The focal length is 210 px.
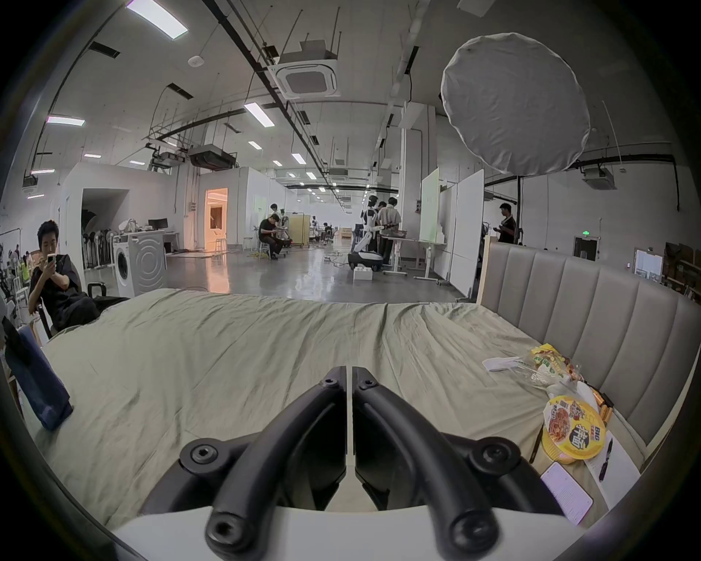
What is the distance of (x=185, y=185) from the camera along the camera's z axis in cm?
517.6

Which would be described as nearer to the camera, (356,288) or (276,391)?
(276,391)

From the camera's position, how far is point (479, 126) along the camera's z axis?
743mm

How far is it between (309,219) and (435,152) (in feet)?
15.429

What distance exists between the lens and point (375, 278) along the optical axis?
146.71 inches

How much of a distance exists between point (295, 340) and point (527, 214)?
29.567 ft

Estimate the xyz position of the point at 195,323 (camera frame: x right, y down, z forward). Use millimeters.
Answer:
(-577, 159, 618)

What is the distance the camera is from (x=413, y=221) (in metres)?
5.527

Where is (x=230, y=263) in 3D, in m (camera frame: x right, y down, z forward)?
(-2.955, -0.429, 4.562)

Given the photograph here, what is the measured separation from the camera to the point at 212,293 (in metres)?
0.947

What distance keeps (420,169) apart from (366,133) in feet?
8.196

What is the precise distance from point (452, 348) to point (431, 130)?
6.897m

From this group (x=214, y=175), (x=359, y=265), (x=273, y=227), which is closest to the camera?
(x=359, y=265)

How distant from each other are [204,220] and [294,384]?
8.006 metres

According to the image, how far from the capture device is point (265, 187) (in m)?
6.958

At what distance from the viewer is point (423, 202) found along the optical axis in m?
4.136

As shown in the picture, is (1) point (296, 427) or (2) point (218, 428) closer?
(1) point (296, 427)

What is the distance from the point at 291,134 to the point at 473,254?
6739 millimetres

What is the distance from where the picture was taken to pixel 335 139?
21.128ft

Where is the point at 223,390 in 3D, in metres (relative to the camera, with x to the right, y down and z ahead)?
(-0.281, 0.241, 0.361)

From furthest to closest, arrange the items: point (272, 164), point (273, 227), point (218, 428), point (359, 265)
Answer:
1. point (272, 164)
2. point (273, 227)
3. point (359, 265)
4. point (218, 428)

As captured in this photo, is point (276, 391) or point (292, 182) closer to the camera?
point (276, 391)

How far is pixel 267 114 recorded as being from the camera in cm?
359.5
